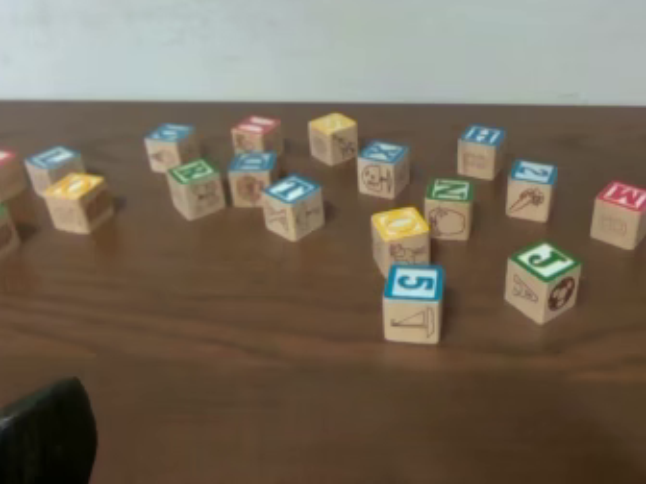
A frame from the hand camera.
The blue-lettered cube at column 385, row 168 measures 3.7 centimeters across.
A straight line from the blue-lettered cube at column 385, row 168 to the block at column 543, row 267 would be 15.4 centimeters long.
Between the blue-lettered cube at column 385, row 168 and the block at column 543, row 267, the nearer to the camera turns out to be the block.
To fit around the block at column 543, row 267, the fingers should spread 4.7 centimeters.
